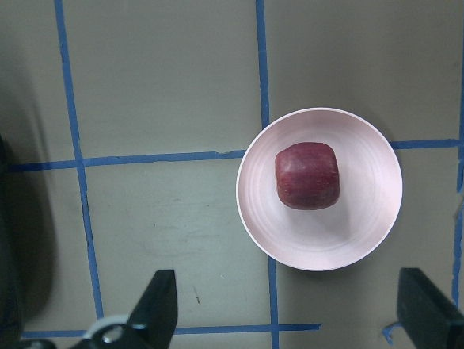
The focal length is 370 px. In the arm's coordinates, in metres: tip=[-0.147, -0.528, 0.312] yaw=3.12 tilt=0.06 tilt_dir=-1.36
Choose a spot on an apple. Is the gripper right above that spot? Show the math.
Apple: at (306, 166)
Where the gripper would land: (278, 191)
Error right in the picture ≈ 0.028 m
Error up in the picture ≈ 0.028 m
Picture right, in the arm's axes = (cos(yaw), sin(yaw)) = (cos(3.12), sin(3.12)) = (-1.000, 0.022)
Picture up, in the arm's axes = (-sin(yaw), cos(yaw)) = (-0.022, -1.000)
Move = error right * picture right + error up * picture up = 0.028 * (-1.000, 0.022) + 0.028 * (-0.022, -1.000) = (-0.029, -0.027) m
Target = tip + move = (-0.147, -0.528) + (-0.029, -0.027) = (-0.176, -0.555) m
Distance to move = sqrt((-0.029)^2 + (-0.027)^2) = 0.040 m
Lined up (within 0.02 m)? 0.040 >= 0.02, so no
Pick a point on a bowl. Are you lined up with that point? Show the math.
Bowl: at (333, 237)
Where the gripper would land: (278, 191)
Error right in the picture ≈ 0.069 m
Error up in the picture ≈ -0.070 m
Picture right, in the arm's axes = (cos(yaw), sin(yaw)) = (cos(3.12), sin(3.12)) = (-1.000, 0.022)
Picture up, in the arm's axes = (-sin(yaw), cos(yaw)) = (-0.022, -1.000)
Move = error right * picture right + error up * picture up = 0.069 * (-1.000, 0.022) + (-0.070) * (-0.022, -1.000) = (-0.067, 0.072) m
Target = tip + move = (-0.147, -0.528) + (-0.067, 0.072) = (-0.214, -0.456) m
Distance to move = sqrt((-0.067)^2 + 0.072^2) = 0.098 m
Lined up (within 0.02 m)? 0.098 >= 0.02, so no
